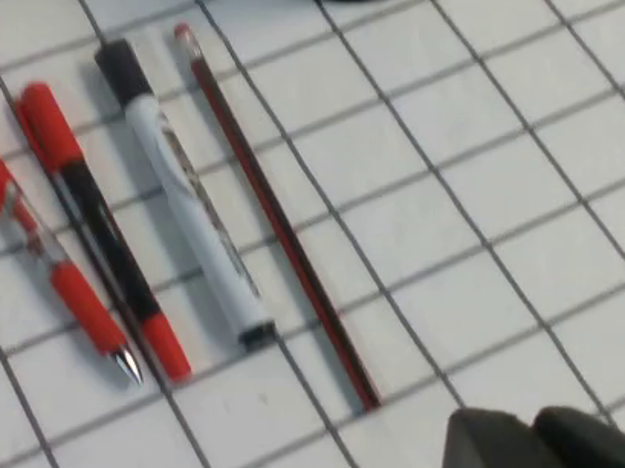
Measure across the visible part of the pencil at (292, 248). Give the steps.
Actual size ≈ 18.1 cm
Edge pixels: (179, 27), (374, 408)
Size in pixels = √((374 − 179)² + (408 − 27)²) = 428 px
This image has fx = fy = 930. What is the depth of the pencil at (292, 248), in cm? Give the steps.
Distance from the camera = focal length × actual size / size in pixels = 930 × 18.1 / 428 = 39.3 cm
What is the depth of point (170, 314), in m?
0.35
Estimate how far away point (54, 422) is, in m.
0.34
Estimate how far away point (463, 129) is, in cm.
39.4
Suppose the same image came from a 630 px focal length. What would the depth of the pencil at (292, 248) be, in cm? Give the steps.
Distance from the camera = focal length × actual size / size in pixels = 630 × 18.1 / 428 = 26.6 cm
